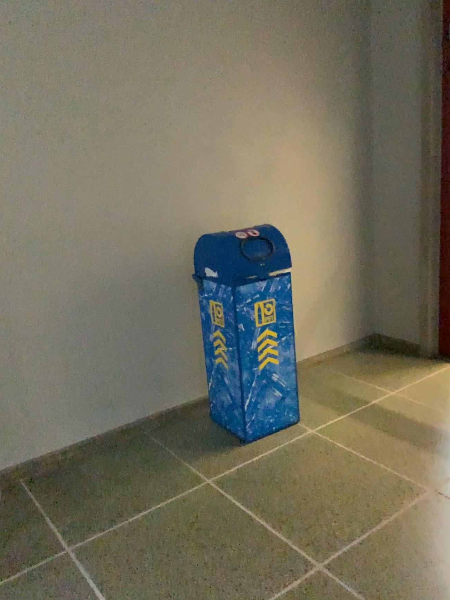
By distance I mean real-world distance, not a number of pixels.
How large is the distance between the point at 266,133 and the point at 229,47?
1.74ft

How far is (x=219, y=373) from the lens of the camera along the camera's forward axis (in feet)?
9.50

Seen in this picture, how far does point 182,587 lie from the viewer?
1972mm

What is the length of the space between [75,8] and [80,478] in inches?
87.8

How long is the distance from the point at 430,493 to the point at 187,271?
1.66 meters

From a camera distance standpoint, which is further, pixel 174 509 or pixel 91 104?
pixel 91 104

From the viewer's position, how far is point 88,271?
2823 mm

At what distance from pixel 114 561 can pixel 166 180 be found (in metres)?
1.86

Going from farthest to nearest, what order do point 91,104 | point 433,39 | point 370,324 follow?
1. point 370,324
2. point 433,39
3. point 91,104

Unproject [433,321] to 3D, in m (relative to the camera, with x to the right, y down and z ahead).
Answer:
(1.43, 0.15, 3.80)

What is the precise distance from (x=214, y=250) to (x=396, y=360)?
179 centimetres

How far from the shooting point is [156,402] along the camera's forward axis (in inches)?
126

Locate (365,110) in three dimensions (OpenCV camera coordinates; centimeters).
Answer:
(97, -131, 378)

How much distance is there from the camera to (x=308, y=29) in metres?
3.37

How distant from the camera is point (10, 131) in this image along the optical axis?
2.49 meters

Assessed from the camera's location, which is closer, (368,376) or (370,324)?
(368,376)

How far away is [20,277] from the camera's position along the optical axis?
2.63 m

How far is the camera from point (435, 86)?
3376 millimetres

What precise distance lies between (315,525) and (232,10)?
2658 mm

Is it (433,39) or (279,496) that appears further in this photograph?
(433,39)

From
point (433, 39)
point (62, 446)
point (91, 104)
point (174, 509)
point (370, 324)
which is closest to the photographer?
point (174, 509)

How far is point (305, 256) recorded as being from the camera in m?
3.67

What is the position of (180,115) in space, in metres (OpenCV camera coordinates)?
(-0.24, -1.00, 2.97)
